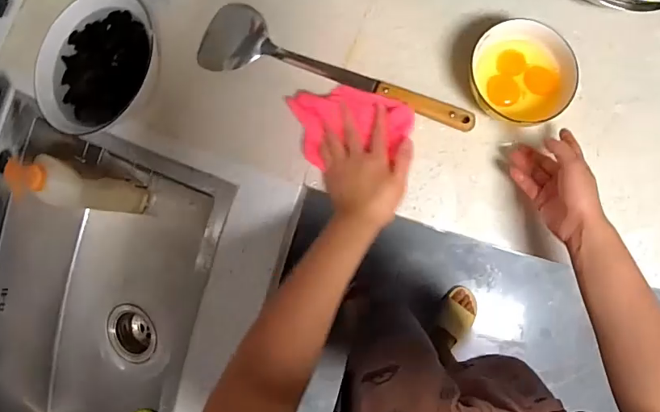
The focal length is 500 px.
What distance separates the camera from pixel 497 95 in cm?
56.4

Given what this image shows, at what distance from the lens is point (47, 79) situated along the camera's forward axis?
604 mm

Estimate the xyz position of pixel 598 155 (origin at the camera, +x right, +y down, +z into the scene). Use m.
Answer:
(0.334, -0.056, 0.555)

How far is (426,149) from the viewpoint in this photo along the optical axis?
23.36 inches

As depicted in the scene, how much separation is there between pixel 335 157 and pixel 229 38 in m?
0.223

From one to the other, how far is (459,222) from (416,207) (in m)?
0.056

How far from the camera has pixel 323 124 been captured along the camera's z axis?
59.9 cm

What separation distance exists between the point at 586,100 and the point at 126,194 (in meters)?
0.731

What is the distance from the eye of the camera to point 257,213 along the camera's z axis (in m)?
0.604

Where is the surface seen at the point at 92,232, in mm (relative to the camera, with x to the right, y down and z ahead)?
(-460, 64, 881)

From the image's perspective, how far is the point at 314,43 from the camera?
2.044ft

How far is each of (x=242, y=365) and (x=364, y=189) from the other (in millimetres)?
239

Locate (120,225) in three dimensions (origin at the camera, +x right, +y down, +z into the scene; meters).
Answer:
(-0.392, 0.047, 0.870)

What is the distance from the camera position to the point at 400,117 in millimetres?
576

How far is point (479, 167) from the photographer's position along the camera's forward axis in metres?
0.588

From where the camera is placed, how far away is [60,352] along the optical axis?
847 mm

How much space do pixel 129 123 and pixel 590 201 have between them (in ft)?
1.866
